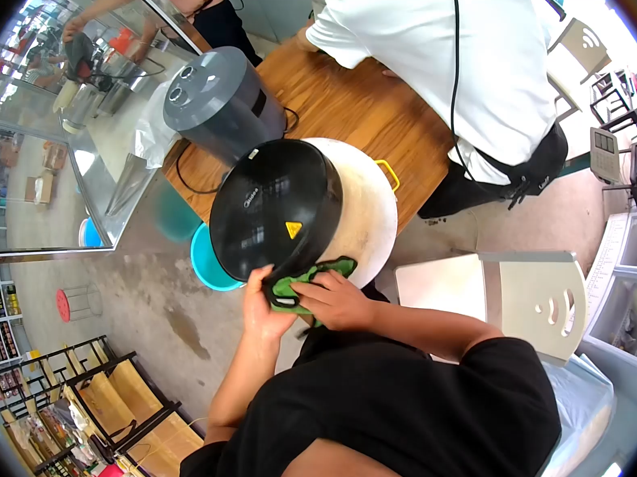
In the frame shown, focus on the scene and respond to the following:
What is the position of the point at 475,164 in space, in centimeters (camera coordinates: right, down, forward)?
(33.7, -16.1, 44.1)

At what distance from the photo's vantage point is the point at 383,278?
4.214ft

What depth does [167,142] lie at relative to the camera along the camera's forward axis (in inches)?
19.77

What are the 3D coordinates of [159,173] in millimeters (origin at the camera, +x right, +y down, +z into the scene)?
(-540, -226, 702)

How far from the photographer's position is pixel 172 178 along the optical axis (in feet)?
2.33

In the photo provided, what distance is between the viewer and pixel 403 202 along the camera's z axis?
60.0cm

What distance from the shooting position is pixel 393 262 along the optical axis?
134.0 centimetres

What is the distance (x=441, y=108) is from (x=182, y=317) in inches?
72.23

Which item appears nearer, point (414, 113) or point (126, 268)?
point (414, 113)

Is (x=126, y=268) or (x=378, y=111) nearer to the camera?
(x=378, y=111)

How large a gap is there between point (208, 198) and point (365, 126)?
50.1 cm

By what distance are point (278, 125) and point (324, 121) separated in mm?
128

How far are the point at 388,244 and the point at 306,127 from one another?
390 millimetres

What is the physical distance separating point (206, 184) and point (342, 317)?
1.902 ft

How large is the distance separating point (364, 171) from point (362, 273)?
24.6 cm

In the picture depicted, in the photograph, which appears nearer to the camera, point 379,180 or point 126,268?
point 379,180

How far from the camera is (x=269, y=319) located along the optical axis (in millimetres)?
347

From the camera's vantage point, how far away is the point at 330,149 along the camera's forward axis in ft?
1.94

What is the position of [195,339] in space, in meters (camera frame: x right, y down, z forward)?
(-0.864, 0.705, 1.485)

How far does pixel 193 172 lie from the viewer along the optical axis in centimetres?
70.6

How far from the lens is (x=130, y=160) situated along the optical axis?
2.205ft
